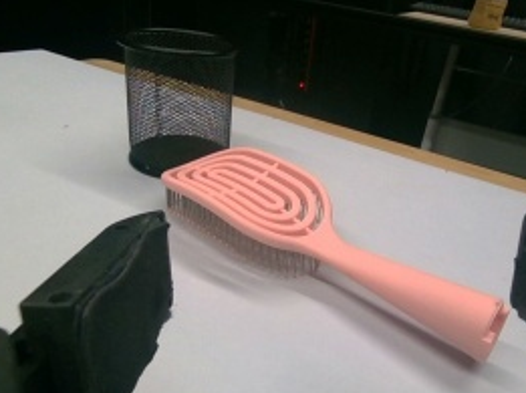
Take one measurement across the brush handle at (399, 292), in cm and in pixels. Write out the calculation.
Physical span ≈ 9.2 cm
Endpoints: (321, 261), (498, 333)
Span in the image = √((498 - 321)² + (333 - 261)²) = 191 px
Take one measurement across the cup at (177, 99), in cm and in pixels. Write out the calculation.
Physical span ≈ 7.8 cm
Endpoints: (127, 104), (231, 95)
Span in the image = √((231 - 127)² + (104 - 95)²) = 104 px
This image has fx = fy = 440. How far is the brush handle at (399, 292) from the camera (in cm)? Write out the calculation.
Depth = focal length · physical span / span in the image = 440 · 9.2 / 191 = 21.2 cm
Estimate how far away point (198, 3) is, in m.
1.647
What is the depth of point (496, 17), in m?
1.171
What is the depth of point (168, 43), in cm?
35.1
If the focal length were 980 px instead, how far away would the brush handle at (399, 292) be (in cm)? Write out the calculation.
Depth = focal length · physical span / span in the image = 980 · 9.2 / 191 = 47.2 cm
